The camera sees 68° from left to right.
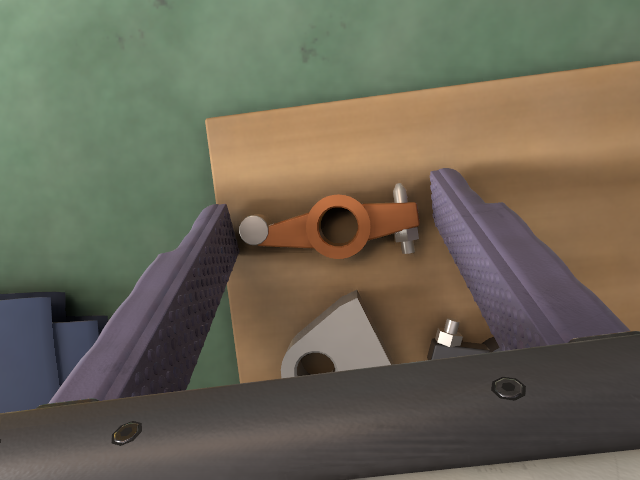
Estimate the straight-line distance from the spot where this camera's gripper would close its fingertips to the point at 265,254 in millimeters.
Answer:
36

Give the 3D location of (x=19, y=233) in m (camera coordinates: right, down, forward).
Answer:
(-0.148, -0.003, 0.234)

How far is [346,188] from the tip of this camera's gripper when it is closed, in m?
0.013

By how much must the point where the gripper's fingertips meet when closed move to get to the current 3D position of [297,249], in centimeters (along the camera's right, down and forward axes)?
(-1.5, 1.6, 0.8)

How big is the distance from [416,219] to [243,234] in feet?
0.241

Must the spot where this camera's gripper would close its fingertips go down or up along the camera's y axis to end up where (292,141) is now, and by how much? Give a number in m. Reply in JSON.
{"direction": "up", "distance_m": 0.032}

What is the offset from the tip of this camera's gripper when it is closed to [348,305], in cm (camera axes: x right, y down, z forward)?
(0.7, 3.9, -1.0)

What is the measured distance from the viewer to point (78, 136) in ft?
0.746

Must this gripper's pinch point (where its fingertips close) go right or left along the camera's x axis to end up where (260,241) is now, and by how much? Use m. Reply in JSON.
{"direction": "left", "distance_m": 0.030}

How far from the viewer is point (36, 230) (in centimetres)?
23.3

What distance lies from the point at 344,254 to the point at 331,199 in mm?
24

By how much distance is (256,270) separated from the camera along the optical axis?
0.218 metres

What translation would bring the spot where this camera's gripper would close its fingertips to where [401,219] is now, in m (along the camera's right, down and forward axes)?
(0.029, 0.003, -0.009)

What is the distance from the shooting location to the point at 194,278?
6.08 inches

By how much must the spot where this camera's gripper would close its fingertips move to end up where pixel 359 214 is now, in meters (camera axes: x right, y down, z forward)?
(0.012, 0.001, -0.010)

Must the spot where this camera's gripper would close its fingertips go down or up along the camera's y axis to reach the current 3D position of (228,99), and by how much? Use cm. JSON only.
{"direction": "up", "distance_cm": 5.3}

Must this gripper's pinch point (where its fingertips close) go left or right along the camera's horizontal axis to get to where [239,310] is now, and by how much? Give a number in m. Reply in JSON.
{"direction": "left", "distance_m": 0.042}

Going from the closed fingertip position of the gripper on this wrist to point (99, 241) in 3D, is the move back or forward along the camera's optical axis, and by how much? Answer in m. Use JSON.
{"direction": "forward", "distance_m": 0.024}

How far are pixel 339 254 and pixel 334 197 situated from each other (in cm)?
2.4

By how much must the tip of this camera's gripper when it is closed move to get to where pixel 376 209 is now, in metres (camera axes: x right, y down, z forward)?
(0.019, -0.001, -0.009)
